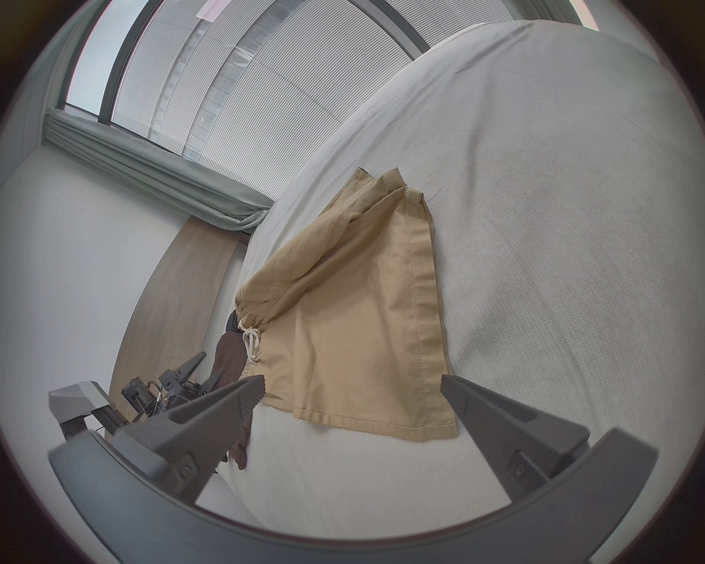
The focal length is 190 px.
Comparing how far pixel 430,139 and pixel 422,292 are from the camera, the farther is pixel 430,139.
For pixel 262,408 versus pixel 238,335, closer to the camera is pixel 262,408.
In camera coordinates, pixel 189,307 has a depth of 802 millimeters.
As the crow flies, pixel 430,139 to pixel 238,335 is 636 millimeters.
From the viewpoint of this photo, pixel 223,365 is 451 millimeters away.
